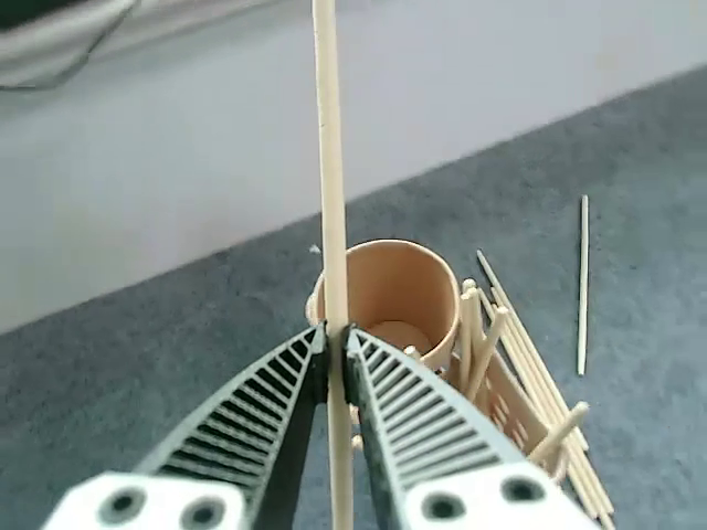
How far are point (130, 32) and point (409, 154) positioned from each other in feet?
1.033

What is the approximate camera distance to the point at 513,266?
0.499m

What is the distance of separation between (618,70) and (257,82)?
44.8cm

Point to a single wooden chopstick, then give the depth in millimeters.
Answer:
[328,166], 142 millimeters

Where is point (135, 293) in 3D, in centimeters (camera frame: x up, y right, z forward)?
(-3.5, -23.7, 55.3)

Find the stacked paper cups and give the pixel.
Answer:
[394,296]

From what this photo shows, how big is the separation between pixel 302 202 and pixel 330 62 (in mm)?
450

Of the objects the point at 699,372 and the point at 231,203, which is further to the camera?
the point at 231,203

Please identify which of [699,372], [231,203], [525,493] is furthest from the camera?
[231,203]

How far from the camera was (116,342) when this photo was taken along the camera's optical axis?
51.1 cm

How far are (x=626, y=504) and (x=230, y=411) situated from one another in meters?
0.357

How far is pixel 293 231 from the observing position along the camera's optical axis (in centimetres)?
58.3

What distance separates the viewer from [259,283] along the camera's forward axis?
53.6cm

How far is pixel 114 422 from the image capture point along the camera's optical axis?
1.480ft

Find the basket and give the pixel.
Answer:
(510, 401)

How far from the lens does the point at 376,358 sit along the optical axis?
11.9 centimetres

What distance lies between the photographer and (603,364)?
1.375 ft

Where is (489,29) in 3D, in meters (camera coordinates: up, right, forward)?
(0.241, 0.146, 0.519)

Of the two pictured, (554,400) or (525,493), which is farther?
(554,400)

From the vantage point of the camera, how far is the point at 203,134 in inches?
19.08
